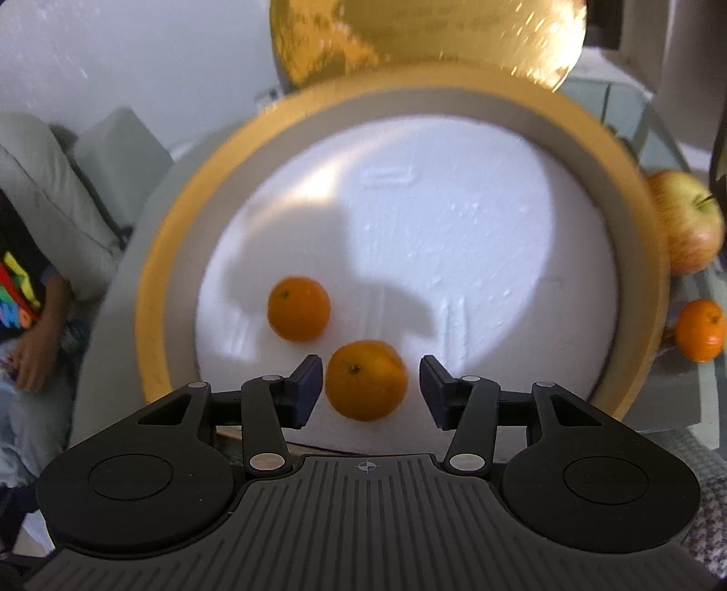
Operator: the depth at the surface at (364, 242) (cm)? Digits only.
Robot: 25.9
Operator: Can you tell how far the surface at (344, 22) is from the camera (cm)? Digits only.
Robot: 28.4
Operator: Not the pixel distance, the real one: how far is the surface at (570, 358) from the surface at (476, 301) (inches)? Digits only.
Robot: 2.8
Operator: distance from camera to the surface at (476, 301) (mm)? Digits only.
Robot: 214
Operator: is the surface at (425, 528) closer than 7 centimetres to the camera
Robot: Yes
